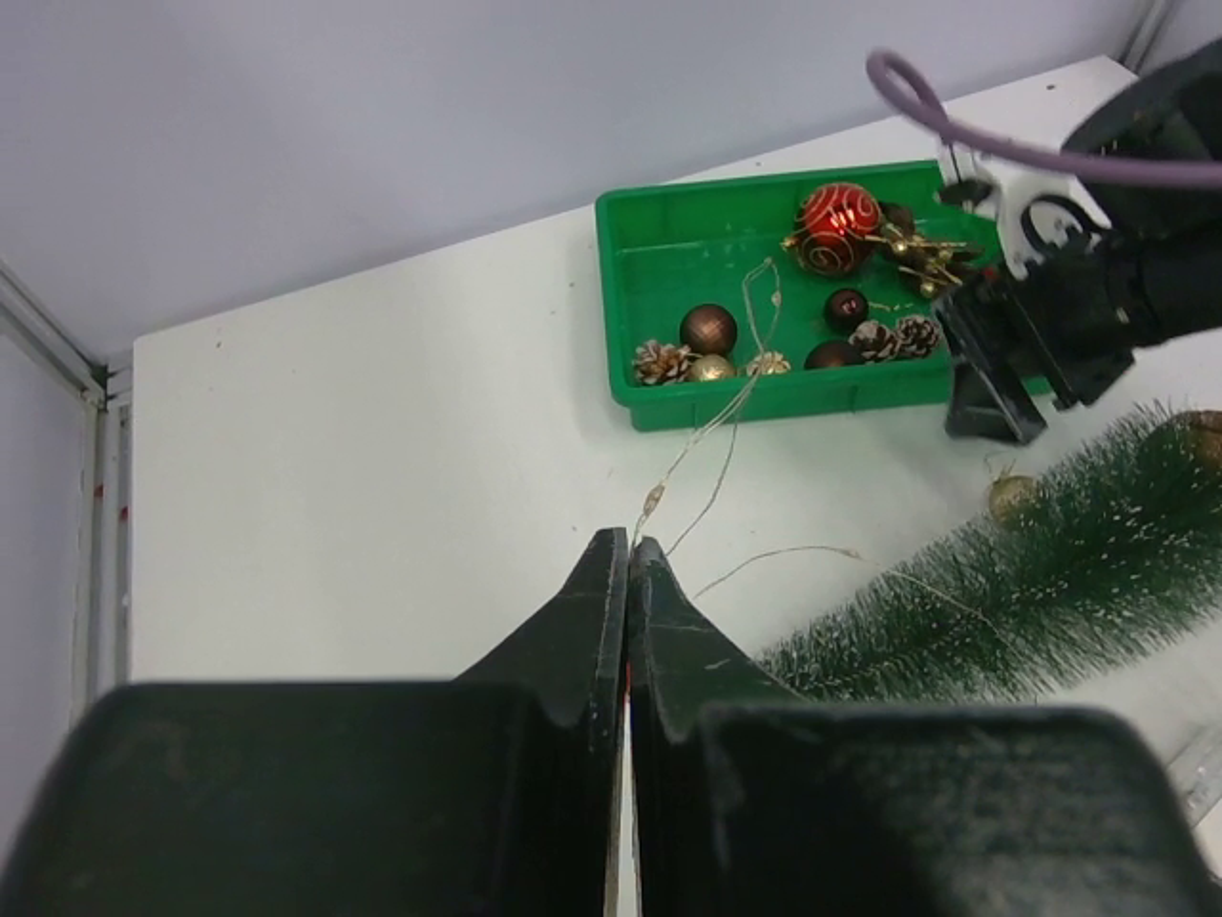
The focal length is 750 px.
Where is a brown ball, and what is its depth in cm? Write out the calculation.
Pixel: (707, 329)
Edge pixels: (680, 329), (737, 329)
Size in pixels = 737 - 680 = 57 px
Physical size ~ 4.7 cm
Distance = focal length * physical size / size in pixels = 750 * 4.7 / 57 = 61.8 cm
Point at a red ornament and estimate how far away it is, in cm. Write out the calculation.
Pixel: (833, 239)
Edge pixels: (816, 272), (859, 186)
Size in pixels = sqrt((859 - 816)**2 + (272 - 186)**2) = 96 px
Physical size ~ 7.9 cm
Distance = focal length * physical size / size in pixels = 750 * 7.9 / 96 = 61.7 cm
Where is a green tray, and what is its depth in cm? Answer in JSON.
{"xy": [676, 243], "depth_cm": 71.5}
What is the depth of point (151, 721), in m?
0.03
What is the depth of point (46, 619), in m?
0.56
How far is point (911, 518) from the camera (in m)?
0.54
